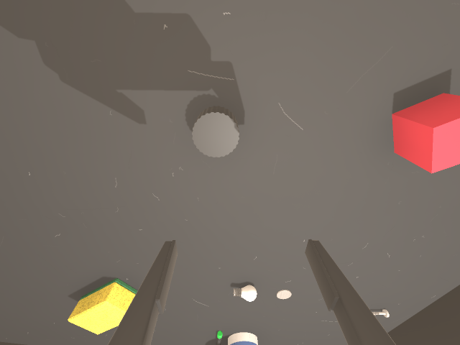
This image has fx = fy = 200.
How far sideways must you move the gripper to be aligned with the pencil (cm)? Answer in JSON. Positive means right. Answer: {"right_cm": -2.6}
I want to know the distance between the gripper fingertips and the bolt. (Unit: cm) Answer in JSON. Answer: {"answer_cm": 43.9}
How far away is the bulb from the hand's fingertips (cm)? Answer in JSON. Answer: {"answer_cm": 24.9}
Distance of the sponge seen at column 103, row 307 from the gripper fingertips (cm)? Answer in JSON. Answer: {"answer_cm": 30.0}
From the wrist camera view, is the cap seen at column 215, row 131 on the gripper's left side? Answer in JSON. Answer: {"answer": true}
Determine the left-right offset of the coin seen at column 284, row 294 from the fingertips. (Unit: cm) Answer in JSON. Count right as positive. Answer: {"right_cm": 8.9}
